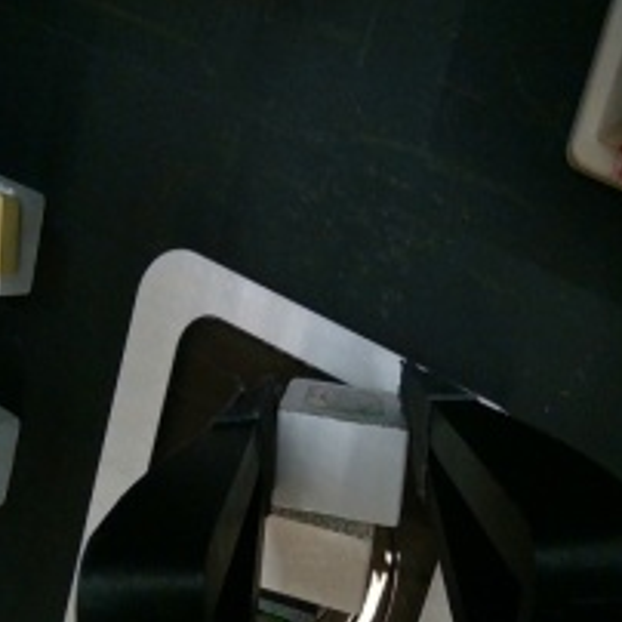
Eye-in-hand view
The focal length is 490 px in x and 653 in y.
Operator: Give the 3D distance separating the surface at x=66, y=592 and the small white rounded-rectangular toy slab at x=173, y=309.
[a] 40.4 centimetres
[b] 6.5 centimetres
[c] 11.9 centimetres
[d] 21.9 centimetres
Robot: [c] 11.9 centimetres
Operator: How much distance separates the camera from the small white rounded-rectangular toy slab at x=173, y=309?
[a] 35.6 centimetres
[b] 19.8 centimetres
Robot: [b] 19.8 centimetres
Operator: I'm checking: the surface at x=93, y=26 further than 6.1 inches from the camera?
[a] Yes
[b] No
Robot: [a] Yes
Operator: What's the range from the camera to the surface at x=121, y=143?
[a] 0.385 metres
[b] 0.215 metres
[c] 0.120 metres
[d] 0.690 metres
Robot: [b] 0.215 metres
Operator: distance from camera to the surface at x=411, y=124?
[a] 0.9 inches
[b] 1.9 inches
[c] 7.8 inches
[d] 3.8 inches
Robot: [c] 7.8 inches
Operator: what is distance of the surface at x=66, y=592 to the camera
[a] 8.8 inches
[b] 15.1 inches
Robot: [a] 8.8 inches
